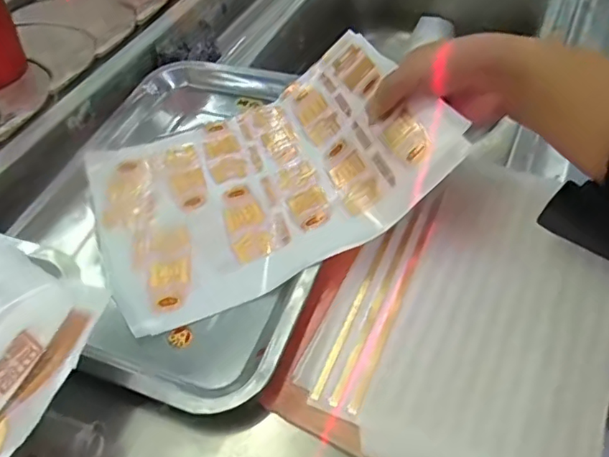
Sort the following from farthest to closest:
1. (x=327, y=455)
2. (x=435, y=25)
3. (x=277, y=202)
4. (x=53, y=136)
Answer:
(x=435, y=25) > (x=53, y=136) > (x=277, y=202) > (x=327, y=455)

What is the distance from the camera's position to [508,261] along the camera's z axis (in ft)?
1.30

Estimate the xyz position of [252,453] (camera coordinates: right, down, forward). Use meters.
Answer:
(-0.033, 0.139, 0.339)

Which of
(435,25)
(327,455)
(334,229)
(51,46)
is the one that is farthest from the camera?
(435,25)

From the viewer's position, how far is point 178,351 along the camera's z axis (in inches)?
15.05

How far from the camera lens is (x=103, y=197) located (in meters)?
0.49

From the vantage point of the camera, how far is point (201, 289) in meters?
0.42

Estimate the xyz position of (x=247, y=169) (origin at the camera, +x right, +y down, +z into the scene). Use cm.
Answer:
(-5.3, -5.5, 50.2)

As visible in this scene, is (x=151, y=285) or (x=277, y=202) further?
(x=277, y=202)

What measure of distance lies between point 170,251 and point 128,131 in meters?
0.16

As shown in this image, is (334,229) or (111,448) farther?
(334,229)

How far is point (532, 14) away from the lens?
73.1cm

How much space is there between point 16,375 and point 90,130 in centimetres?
29.6

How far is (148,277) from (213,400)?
13.0 centimetres

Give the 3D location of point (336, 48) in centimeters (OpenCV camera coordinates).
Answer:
(3.1, -17.8, 54.6)

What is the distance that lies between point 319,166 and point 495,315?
0.19 m

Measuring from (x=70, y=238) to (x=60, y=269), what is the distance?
9.6 cm

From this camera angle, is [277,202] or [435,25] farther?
[435,25]

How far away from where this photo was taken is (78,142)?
522mm

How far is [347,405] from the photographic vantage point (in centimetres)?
35.0

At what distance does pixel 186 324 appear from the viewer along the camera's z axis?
1.306 ft

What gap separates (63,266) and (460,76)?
311mm

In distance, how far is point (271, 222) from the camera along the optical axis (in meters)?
0.45
